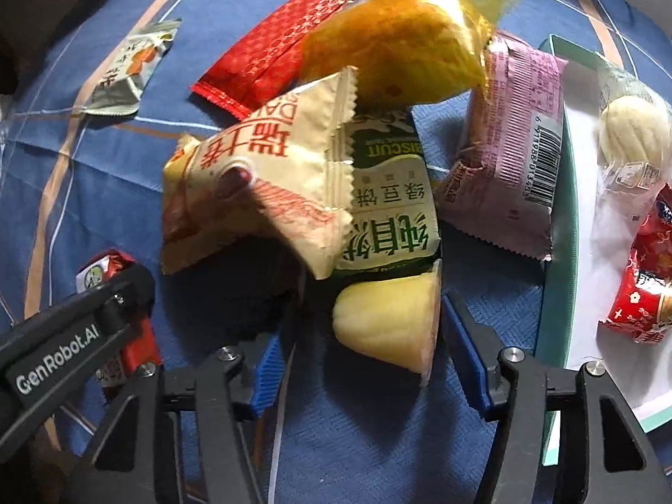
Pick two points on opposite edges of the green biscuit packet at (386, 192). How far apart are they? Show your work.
True size ≈ 6.1 cm
Edge pixels: (386, 112), (386, 271)
Apparent size = 271 − 112 = 159 px
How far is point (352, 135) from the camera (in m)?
0.11
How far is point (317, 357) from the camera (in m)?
0.11
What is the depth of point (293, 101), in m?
0.08
